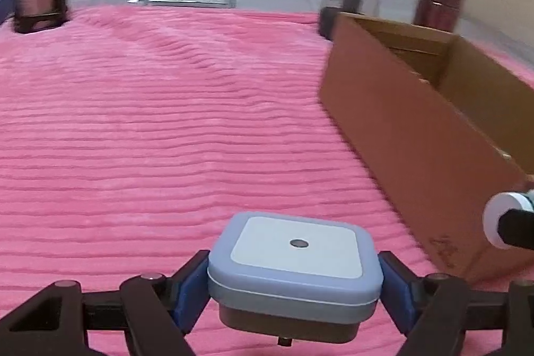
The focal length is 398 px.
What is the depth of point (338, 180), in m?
0.422
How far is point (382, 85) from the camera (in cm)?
39.7
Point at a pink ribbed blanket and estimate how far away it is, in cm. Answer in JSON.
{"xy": [105, 144], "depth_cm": 39.9}
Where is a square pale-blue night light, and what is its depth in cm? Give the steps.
Location: (296, 271)
Edge pixels: (207, 267), (381, 289)
Size in the image = sqrt((381 - 207)^2 + (289 - 267)^2) = 175 px
Real size ≈ 5.5 cm
Distance from the camera = focal length * real size / size in the image = 398 * 5.5 / 175 = 12.5 cm
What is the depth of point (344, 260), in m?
0.130
